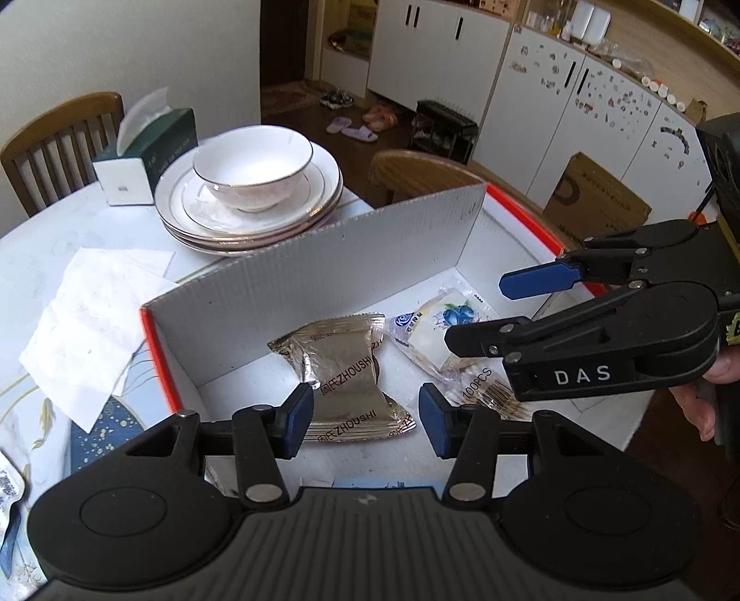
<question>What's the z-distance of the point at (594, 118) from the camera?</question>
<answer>It's about 1.158 m away.</answer>
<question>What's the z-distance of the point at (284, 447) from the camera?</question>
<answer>It's about 0.095 m away.</answer>
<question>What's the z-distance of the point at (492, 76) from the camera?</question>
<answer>It's about 1.440 m away.</answer>
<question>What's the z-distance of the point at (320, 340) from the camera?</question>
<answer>It's about 0.239 m away.</answer>
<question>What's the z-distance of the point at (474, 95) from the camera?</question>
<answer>It's about 1.591 m away.</answer>
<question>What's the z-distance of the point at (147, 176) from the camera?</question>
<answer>It's about 0.328 m away.</answer>
